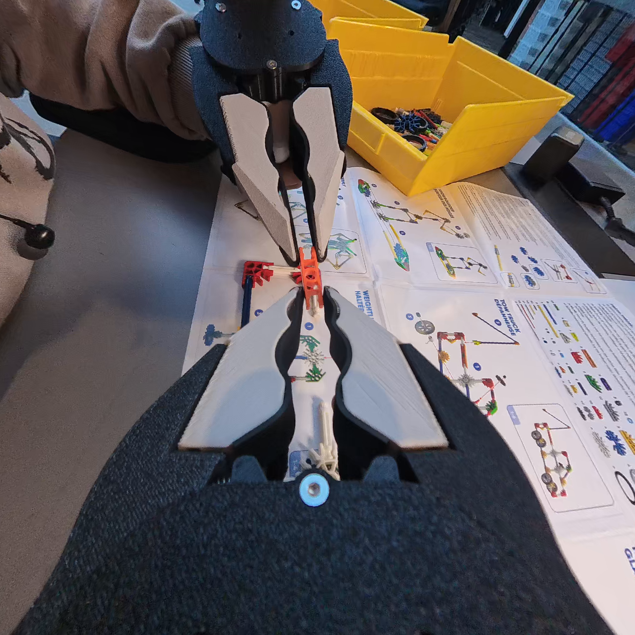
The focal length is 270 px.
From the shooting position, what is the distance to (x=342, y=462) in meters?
0.155

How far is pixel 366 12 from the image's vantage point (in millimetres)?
504

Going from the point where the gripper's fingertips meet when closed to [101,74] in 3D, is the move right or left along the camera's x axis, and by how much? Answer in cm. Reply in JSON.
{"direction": "left", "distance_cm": 18.3}

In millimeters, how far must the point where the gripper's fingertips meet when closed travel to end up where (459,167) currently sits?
319

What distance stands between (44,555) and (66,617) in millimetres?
124

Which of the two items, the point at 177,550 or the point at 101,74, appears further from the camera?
the point at 101,74

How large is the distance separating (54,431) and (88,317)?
0.227ft

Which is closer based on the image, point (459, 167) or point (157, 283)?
point (157, 283)

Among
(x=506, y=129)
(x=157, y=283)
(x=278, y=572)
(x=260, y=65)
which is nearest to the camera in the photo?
(x=278, y=572)

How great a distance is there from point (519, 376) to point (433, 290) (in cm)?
9.8

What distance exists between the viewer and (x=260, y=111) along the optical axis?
0.153m

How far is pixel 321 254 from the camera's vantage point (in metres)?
0.156

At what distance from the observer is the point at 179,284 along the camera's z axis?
0.198m

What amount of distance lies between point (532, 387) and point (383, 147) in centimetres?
28.9

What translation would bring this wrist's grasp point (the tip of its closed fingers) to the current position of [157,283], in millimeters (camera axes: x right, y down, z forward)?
(-117, -10, 41)

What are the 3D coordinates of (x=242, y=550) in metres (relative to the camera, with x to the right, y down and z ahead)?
(-0.012, 0.038, 0.044)

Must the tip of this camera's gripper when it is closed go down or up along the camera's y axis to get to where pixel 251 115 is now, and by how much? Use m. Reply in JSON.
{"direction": "up", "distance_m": 0.101}

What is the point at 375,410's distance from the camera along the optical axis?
0.072 metres

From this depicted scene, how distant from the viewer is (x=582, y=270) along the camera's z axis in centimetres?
31.9

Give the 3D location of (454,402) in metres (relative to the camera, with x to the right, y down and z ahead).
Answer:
(0.038, 0.024, 0.074)

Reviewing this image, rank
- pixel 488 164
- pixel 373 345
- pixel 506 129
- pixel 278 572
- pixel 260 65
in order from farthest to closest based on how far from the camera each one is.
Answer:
1. pixel 488 164
2. pixel 506 129
3. pixel 260 65
4. pixel 373 345
5. pixel 278 572

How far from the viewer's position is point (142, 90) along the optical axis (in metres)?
0.227

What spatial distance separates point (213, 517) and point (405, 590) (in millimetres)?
33

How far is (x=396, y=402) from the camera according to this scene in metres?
0.074

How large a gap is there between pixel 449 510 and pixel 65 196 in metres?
0.316

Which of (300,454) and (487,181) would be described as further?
(487,181)

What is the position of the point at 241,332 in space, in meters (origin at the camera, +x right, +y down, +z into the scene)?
(-0.029, 0.006, 0.101)
